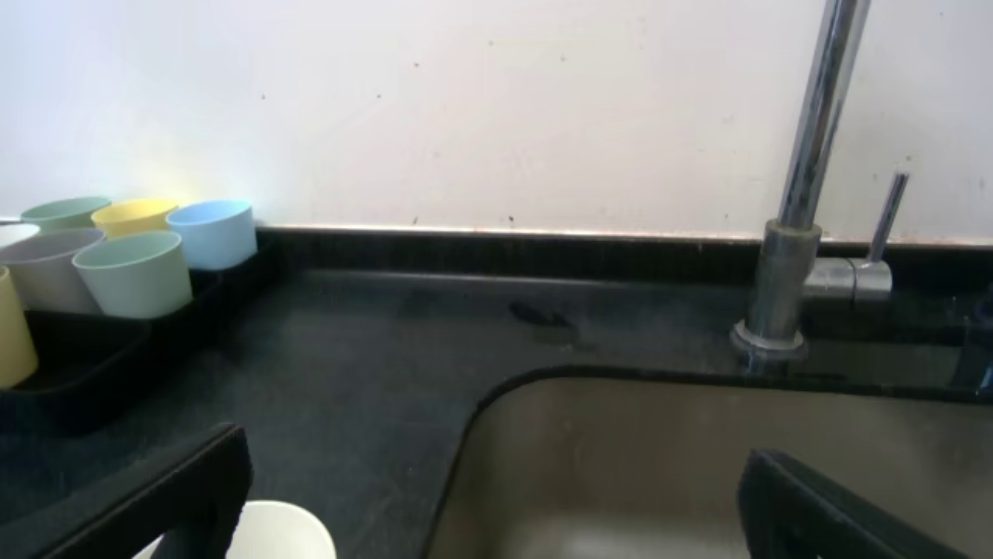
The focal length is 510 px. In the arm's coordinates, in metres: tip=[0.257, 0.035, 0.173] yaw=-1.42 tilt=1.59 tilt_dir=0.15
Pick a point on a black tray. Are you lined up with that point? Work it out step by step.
Black tray: pixel (90, 379)
Going straight down, the gripper lands: below the picture
Error right in the picture ~ -0.283 m
Error up in the picture ~ 0.196 m
Picture right, in the arm's axes = (cos(yaw), sin(yaw)) = (cos(-1.42), sin(-1.42)) = (0.150, -0.989)
Picture up, in the arm's axes = (-sin(yaw), cos(yaw)) = (0.989, 0.150)
Move = error right * picture right + error up * picture up = -0.283 * (0.150, -0.989) + 0.196 * (0.989, 0.150) = (0.151, 0.309) m
Target = tip + move = (0.257, 0.035) + (0.151, 0.309) = (0.408, 0.344) m
Distance to move = sqrt(0.151**2 + 0.309**2) = 0.344 m
Lined up (within 0.02 m)? 0.344 >= 0.02, so no
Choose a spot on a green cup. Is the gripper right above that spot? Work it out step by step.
Green cup: pixel (132, 269)
Going straight down, the gripper lands: below the picture
Error right in the picture ~ -0.290 m
Error up in the picture ~ 0.277 m
Picture right, in the arm's axes = (cos(yaw), sin(yaw)) = (cos(-1.42), sin(-1.42)) = (0.150, -0.989)
Picture up, in the arm's axes = (-sin(yaw), cos(yaw)) = (0.989, 0.150)
Move = error right * picture right + error up * picture up = -0.290 * (0.150, -0.989) + 0.277 * (0.989, 0.150) = (0.230, 0.328) m
Target = tip + move = (0.257, 0.035) + (0.230, 0.328) = (0.487, 0.363) m
Distance to move = sqrt(0.230**2 + 0.328**2) = 0.401 m
Lined up (within 0.02 m)? 0.401 >= 0.02, so no
